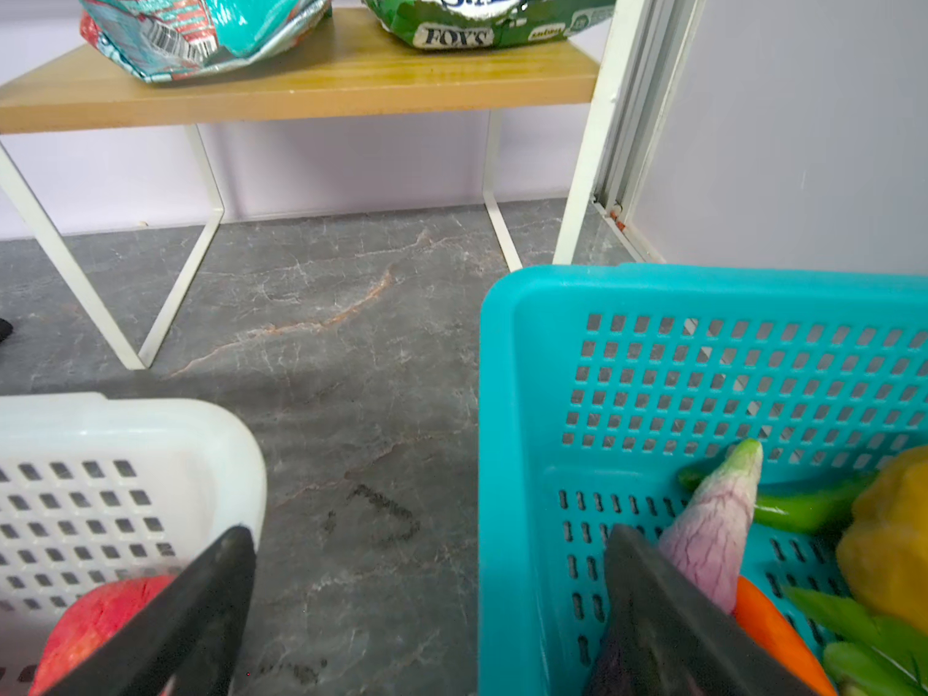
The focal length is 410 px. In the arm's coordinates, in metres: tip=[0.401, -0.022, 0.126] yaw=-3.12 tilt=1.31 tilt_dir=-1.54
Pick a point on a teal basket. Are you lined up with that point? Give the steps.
Teal basket: at (508, 406)
Going straight down, the gripper lands at: (435, 666)
Offset right in the image ≈ 0.028 m
Offset up in the image ≈ 0.044 m
Image right, in the arm's axes = (cos(yaw), sin(yaw)) = (cos(-3.12), sin(-3.12)) = (-1.000, -0.022)
Image up, in the arm's axes = (-sin(yaw), cos(yaw)) = (0.022, -1.000)
Move = offset right * image right + offset up * image up = 0.028 * (-1.000, -0.022) + 0.044 * (0.022, -1.000) = (-0.027, -0.045) m
Target = tip + move = (0.401, -0.022) + (-0.027, -0.045) = (0.374, -0.067) m
Distance to move = sqrt((-0.027)^2 + (-0.045)^2) = 0.052 m
Lined up (within 0.02 m)? 0.052 >= 0.02, so no
